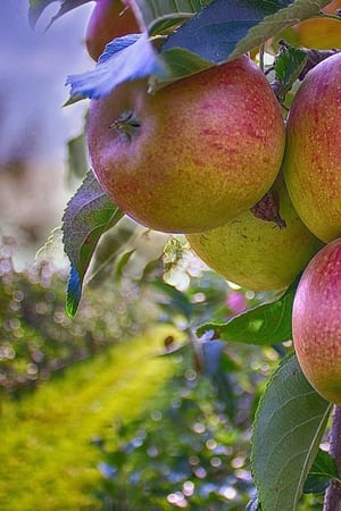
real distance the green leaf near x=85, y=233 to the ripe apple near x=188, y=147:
106 mm.
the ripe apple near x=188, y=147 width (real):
71 mm.
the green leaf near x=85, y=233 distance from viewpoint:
540 mm.
